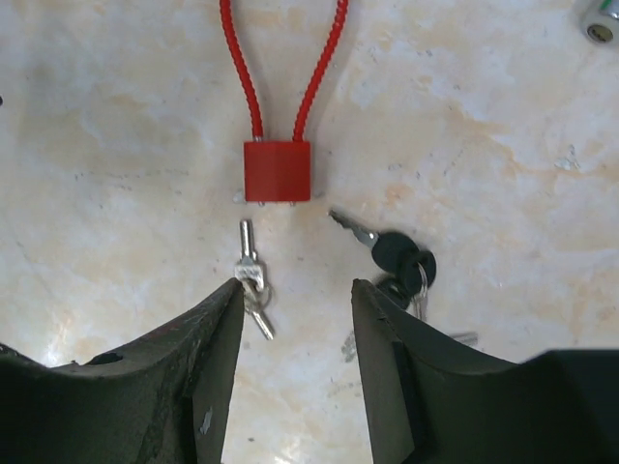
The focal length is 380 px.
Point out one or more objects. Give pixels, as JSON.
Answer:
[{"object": "red cable lock", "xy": [277, 172]}]

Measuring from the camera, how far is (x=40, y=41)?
0.664ft

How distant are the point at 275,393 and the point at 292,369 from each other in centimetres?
2.1

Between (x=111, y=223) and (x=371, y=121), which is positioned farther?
(x=111, y=223)

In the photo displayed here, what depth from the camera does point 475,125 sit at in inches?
7.58

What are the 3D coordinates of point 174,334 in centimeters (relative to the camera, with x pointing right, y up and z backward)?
(-3.2, -2.4, -9.0)

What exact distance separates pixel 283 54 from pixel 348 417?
0.698 feet

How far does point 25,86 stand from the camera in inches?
8.20

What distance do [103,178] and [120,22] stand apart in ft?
0.274

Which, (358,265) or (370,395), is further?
(358,265)

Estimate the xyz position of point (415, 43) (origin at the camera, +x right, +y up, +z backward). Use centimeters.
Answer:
(5.3, 9.6, -18.7)

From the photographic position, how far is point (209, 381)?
9.3cm

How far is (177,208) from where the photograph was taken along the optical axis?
215mm

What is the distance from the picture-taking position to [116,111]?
20.7 cm

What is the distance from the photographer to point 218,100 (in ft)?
0.659

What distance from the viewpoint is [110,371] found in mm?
62

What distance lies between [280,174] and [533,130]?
0.130 metres

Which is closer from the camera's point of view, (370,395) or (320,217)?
(370,395)
